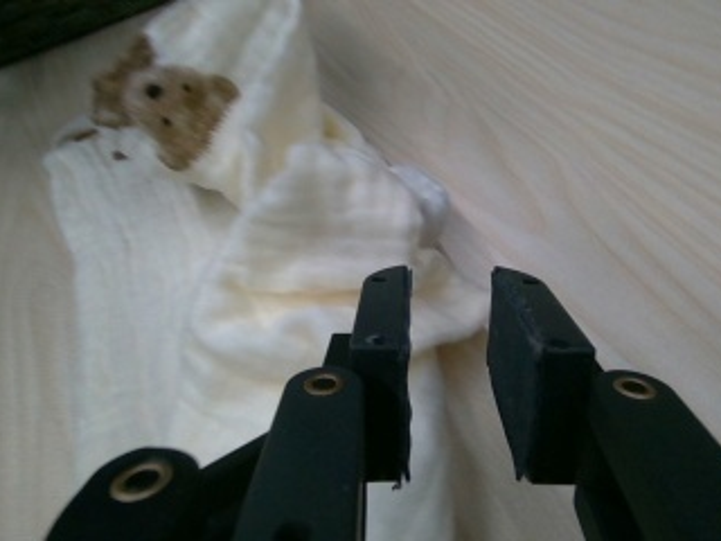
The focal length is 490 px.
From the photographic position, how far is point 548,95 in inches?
8.19

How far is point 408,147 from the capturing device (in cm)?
20.5

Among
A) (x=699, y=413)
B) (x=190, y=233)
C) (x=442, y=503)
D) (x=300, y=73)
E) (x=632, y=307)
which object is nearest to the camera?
(x=442, y=503)

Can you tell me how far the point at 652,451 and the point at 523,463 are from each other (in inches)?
0.93

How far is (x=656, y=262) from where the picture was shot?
0.152 meters

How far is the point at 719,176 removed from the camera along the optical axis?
0.545ft

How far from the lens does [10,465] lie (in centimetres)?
15.7

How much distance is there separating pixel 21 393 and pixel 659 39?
0.972ft

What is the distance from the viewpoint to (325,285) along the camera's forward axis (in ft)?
0.443

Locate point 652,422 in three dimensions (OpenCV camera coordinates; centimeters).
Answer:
(3.6, 1.9, 5.7)

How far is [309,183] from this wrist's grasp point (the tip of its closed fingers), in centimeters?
5.7

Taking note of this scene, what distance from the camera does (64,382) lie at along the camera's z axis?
0.171 meters

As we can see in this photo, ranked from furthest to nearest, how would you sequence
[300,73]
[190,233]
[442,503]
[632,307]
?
1. [190,233]
2. [300,73]
3. [632,307]
4. [442,503]

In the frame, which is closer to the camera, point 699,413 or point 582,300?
point 699,413

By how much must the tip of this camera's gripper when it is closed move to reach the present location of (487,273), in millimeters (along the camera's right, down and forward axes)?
(25, -5, 51)

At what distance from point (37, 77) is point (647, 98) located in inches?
13.09

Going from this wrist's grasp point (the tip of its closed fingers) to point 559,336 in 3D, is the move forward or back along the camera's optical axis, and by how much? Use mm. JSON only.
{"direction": "back", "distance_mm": 41}

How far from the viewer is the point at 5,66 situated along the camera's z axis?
320 millimetres

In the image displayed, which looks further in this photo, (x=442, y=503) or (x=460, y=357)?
(x=460, y=357)

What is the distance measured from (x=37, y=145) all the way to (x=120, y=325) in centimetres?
13.9

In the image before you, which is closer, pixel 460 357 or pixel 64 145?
pixel 460 357

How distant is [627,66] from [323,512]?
0.768 feet

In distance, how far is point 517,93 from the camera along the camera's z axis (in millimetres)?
213

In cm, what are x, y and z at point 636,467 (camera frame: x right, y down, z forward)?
(3.0, 2.2, 5.1)

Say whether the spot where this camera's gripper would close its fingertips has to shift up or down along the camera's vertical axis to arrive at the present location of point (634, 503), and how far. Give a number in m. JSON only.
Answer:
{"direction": "down", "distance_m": 0.018}

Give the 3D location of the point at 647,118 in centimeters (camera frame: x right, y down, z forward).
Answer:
(11.7, -6.2, 19.0)

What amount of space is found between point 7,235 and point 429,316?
0.640 ft
